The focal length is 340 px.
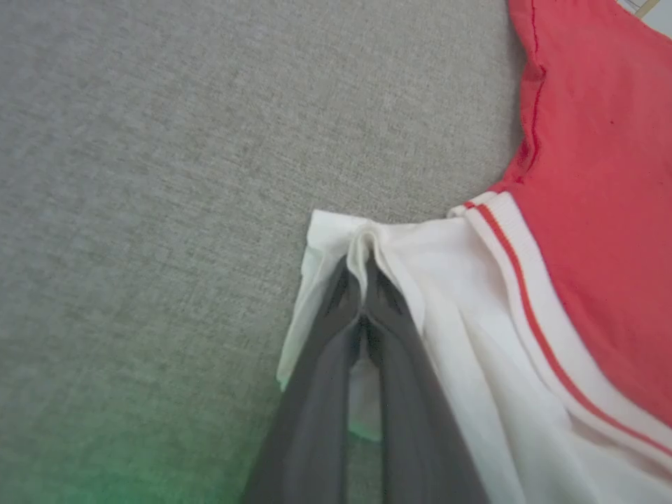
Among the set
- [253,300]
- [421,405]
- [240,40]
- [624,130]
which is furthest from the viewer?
[624,130]

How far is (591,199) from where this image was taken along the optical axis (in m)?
0.13

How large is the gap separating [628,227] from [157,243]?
6.49 inches

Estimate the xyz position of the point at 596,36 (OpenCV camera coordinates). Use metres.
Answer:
(0.153, -0.127, 0.182)

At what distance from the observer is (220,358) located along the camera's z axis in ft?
0.27

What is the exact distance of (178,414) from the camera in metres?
0.08

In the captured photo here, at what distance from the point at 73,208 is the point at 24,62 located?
0.05 metres

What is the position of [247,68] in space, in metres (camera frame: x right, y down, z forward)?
(-0.029, -0.060, 0.110)

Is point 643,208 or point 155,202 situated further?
point 643,208

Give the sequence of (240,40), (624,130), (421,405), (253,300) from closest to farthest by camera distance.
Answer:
(421,405) < (253,300) < (240,40) < (624,130)

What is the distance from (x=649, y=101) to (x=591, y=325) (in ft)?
0.52

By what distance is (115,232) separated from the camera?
8.5cm

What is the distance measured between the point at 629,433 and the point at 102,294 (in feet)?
0.48

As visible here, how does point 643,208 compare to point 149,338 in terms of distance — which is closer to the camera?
point 149,338

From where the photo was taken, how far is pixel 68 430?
72 millimetres

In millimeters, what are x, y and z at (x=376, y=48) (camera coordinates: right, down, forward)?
(16, -80, 129)

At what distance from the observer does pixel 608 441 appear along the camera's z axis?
0.301 ft

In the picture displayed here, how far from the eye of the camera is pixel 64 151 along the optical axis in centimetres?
8.8

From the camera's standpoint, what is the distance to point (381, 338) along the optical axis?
0.07 m

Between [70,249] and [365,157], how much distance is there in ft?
0.28

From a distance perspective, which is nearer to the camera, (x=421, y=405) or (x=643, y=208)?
(x=421, y=405)

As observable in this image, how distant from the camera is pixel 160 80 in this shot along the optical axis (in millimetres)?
101
